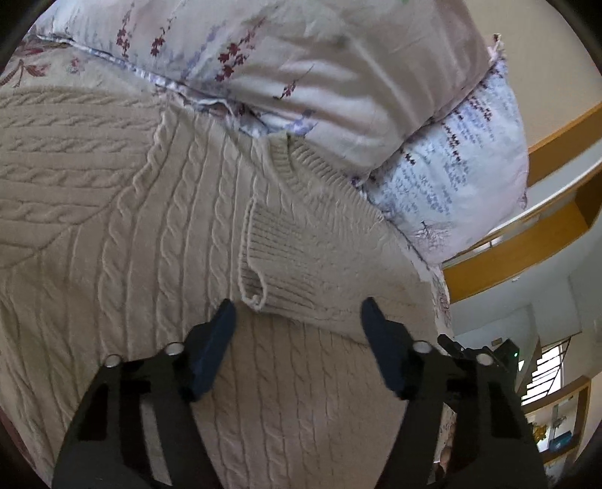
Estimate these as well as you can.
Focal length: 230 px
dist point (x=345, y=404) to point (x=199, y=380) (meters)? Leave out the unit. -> 0.130
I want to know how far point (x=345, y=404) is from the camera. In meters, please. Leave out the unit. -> 0.143
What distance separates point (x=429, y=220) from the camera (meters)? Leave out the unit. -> 0.380
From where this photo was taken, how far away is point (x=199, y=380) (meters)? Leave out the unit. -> 0.062
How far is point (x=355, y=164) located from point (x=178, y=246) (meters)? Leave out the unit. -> 0.205
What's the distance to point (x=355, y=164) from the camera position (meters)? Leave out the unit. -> 0.243
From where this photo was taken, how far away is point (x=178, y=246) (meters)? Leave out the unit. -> 0.110
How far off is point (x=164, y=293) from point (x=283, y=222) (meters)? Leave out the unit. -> 0.108
